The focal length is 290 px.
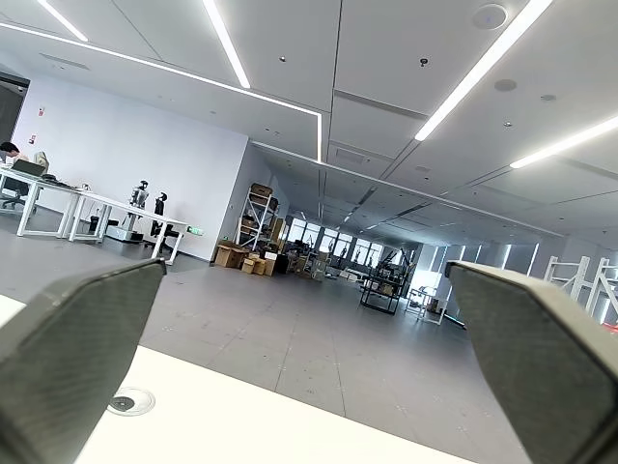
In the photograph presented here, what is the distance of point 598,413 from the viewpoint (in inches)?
1.77

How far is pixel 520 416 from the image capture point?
6.2 cm

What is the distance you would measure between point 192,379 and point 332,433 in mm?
226

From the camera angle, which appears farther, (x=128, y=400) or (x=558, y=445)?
(x=128, y=400)

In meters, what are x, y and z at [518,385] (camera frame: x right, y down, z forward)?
(0.045, 0.029, 0.063)

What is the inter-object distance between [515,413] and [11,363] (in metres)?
0.094

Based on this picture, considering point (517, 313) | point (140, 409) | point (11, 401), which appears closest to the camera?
point (11, 401)

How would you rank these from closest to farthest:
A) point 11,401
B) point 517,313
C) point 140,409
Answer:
point 11,401 → point 517,313 → point 140,409

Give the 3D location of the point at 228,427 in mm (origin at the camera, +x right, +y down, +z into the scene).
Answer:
(-102, 228, 374)

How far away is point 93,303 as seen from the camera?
0.197ft

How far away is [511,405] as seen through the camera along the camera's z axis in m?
0.065

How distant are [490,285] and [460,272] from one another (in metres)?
0.015

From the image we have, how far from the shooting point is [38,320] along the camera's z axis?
49mm

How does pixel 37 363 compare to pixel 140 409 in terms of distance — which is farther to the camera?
pixel 140 409

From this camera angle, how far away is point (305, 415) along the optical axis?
0.451 meters

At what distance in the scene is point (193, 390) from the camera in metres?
0.429

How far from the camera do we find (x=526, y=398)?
2.37 inches

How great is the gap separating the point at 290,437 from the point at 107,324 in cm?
40.3

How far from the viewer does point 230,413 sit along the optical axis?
0.404m

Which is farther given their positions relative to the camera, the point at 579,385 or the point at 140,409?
the point at 140,409

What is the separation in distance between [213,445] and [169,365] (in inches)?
7.03

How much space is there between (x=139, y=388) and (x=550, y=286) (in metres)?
0.468

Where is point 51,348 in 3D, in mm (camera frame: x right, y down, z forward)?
(-44, 17, 50)
